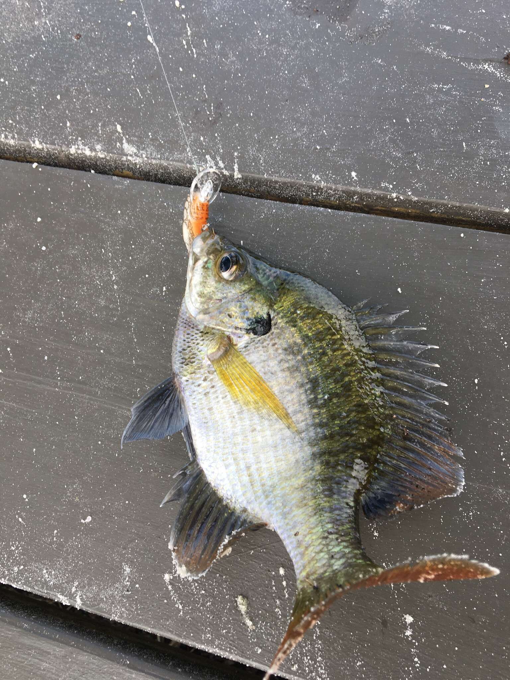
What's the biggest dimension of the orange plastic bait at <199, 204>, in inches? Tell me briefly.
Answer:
The overall length of the orange plastic bait at <199, 204> works out to 1.1in.
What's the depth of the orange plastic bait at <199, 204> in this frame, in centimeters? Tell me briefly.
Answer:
The depth of the orange plastic bait at <199, 204> is 19.5cm.
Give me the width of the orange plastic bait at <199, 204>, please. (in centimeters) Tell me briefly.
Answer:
In reality, the orange plastic bait at <199, 204> is 0.8cm wide.
